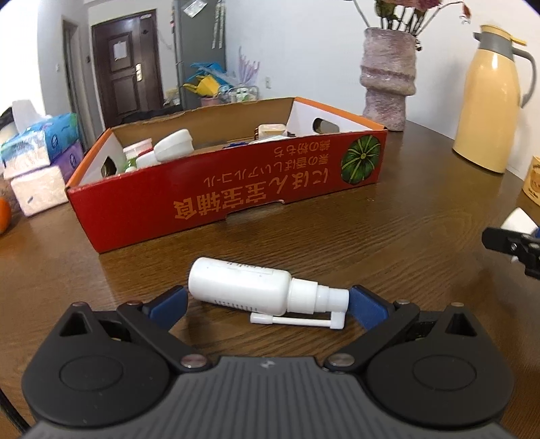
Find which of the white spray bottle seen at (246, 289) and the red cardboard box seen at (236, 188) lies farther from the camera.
the red cardboard box
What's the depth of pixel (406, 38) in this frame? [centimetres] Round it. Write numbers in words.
thirty-six centimetres
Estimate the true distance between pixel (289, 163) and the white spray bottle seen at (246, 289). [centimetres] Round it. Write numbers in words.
thirteen centimetres
